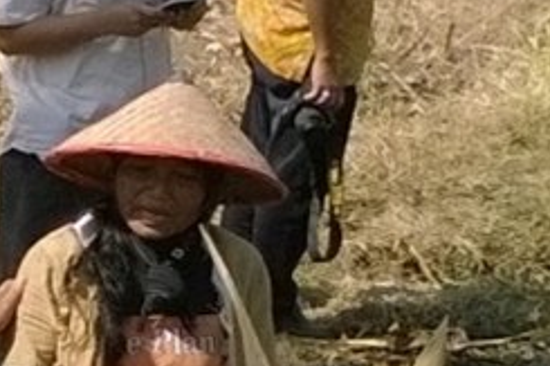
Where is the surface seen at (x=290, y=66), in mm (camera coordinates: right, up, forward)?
(35, 260, 4679)

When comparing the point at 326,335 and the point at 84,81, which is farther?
the point at 326,335

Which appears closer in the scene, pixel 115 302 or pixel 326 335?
pixel 115 302

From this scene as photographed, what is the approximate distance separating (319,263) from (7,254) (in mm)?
1492

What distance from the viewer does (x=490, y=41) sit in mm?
7119

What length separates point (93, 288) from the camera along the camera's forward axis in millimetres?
3034

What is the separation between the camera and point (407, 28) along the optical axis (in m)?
7.17

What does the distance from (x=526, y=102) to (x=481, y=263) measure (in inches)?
46.4

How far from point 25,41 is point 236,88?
274cm

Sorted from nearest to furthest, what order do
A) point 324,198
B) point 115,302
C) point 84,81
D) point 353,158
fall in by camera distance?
point 115,302 < point 84,81 < point 324,198 < point 353,158

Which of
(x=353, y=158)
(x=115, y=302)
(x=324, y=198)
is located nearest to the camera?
(x=115, y=302)

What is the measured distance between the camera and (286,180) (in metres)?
4.76

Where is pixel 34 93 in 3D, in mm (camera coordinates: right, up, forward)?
(-465, 174, 4040)

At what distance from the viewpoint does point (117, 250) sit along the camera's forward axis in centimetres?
304

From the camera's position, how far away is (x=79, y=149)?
9.86 ft

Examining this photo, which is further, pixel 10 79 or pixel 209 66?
pixel 209 66

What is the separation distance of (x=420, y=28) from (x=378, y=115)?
0.67 metres

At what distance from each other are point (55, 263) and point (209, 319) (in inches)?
9.6

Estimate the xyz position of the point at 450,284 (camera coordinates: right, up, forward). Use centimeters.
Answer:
(45, -26, 543)

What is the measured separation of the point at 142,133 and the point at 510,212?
9.85 ft

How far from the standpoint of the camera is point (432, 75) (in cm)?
689

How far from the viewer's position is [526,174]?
6.13 metres

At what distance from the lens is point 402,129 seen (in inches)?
256
